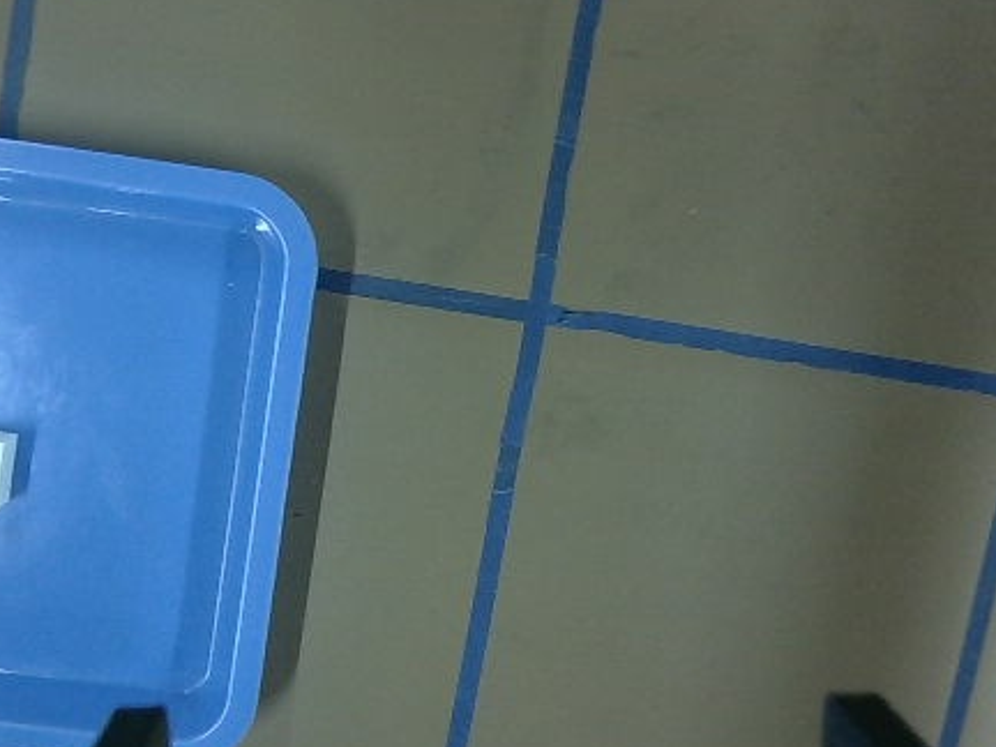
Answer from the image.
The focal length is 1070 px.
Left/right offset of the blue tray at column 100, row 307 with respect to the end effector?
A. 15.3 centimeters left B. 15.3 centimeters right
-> A.
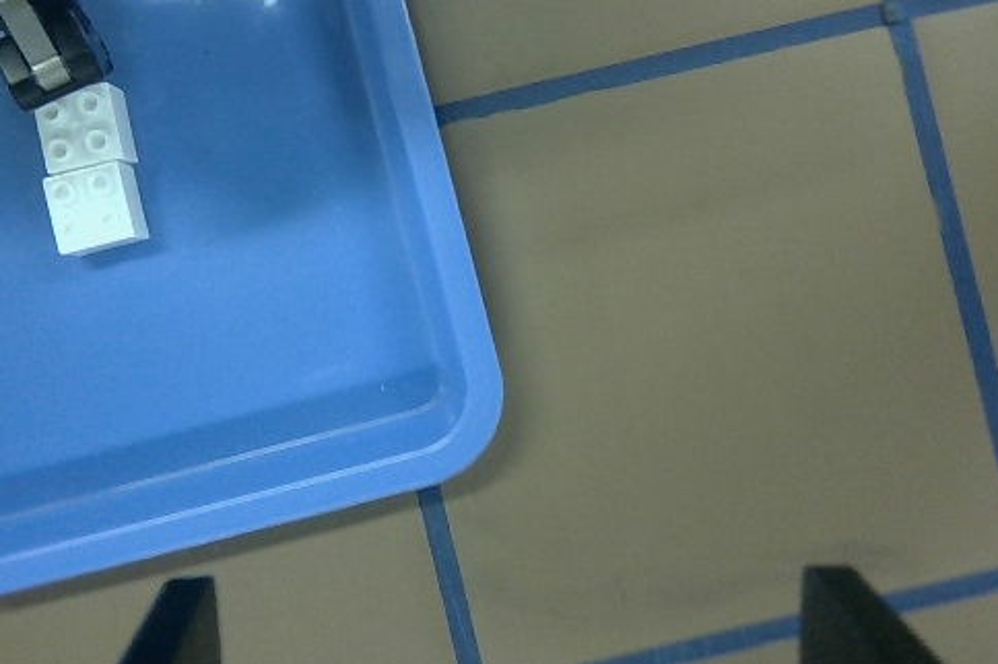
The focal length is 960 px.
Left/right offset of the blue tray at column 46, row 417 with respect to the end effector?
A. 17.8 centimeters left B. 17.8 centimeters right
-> A.
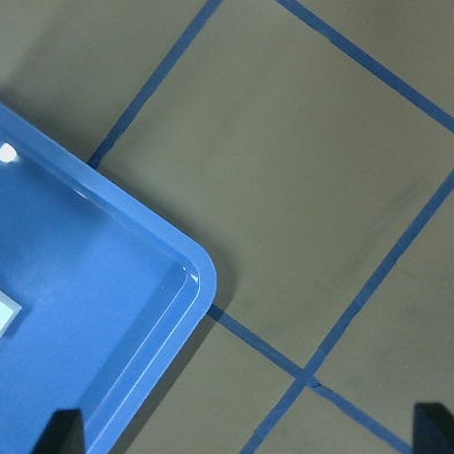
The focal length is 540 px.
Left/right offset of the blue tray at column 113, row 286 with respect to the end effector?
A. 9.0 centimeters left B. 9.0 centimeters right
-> A.
